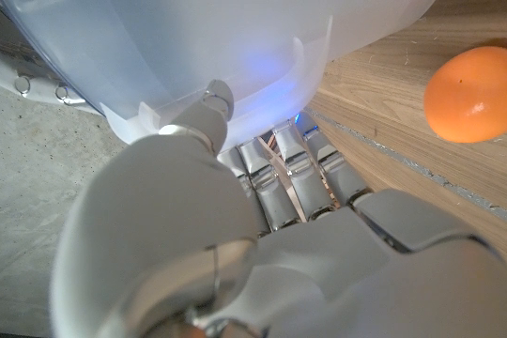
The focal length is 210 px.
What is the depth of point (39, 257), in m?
0.912
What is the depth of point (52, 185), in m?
0.819
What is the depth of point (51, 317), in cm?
106.0
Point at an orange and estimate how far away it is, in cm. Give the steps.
Pixel: (480, 94)
Edges: (460, 55), (500, 134)
Apparent size = sqrt((500 - 460)^2 + (134 - 55)^2) = 89 px
Real size ≈ 7.0 cm
Depth = focal length * real size / apparent size = 210 * 7.0 / 89 = 16.5 cm
